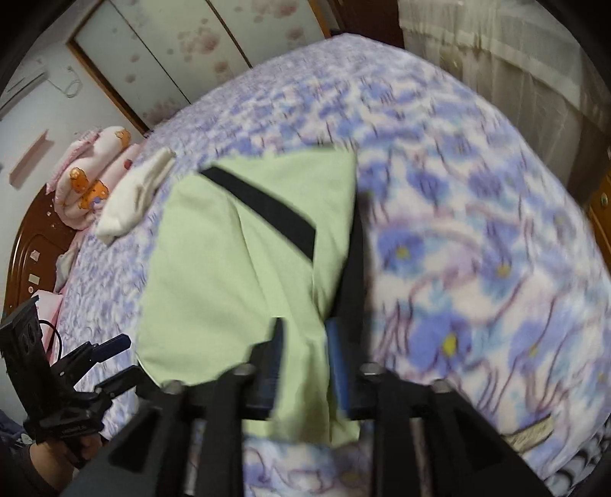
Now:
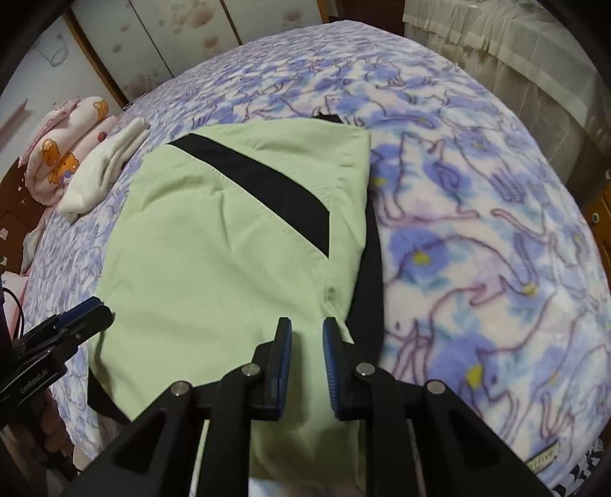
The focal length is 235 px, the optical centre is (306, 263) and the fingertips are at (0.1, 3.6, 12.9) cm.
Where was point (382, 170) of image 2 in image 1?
[372, 184]
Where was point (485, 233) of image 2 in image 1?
[459, 227]
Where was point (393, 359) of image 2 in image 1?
[381, 334]
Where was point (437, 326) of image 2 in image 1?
[415, 305]
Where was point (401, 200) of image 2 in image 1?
[387, 207]
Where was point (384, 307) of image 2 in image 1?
[370, 293]
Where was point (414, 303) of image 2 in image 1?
[396, 289]
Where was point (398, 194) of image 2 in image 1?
[384, 202]
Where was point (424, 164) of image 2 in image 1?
[407, 173]
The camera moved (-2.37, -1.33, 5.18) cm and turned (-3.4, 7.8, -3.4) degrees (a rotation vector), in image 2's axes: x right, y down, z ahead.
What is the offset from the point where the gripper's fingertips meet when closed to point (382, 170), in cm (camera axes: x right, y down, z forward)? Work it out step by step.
In image 1: (372, 184)
Lens distortion: small
With the camera's turn undone = (372, 184) rotated by (3.4, -7.8, 3.4) degrees = (344, 174)
Disparity in x = 344 − 382 = -38 px
Pixels from centre = 344 − 306 = 38 px
Depth = (focal length × move right − pixels from centre × move ahead) / disparity = (235 × (-2.37) − 38 × 5.18) / (-38) = (-556.95 − 196.84) / (-38) = -753.79 / (-38) = 19.8 cm
Right of the camera ≈ 7.1 cm
Down from the camera ≈ -8.6 cm
From the fingertips = (right, down, depth) − fingertips = (7.1, -8.6, 19.8) − (0.1, 3.6, 12.9) = (7.0, -12.2, 6.9) cm
Would the fingertips close on that exact spot? no
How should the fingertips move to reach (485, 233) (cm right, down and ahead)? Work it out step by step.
In image 1: (459, 227)
Lens distortion: too large to triangulate
Depth by eye ≈ 14.3 cm
Right of the camera ≈ 14.0 cm
Down from the camera ≈ -2.3 cm
From the fingertips = (right, down, depth) − fingertips = (14.0, -2.3, 14.3) − (0.1, 3.6, 12.9) = (13.9, -5.9, 1.4) cm
Would the fingertips close on that exact spot? no
